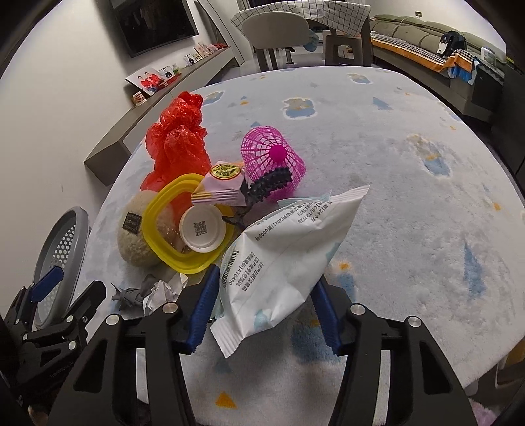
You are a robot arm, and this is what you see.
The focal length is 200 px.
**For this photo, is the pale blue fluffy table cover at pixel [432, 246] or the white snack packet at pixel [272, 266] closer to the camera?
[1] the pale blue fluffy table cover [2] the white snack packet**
2

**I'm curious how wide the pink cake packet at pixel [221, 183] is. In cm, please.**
2.5cm

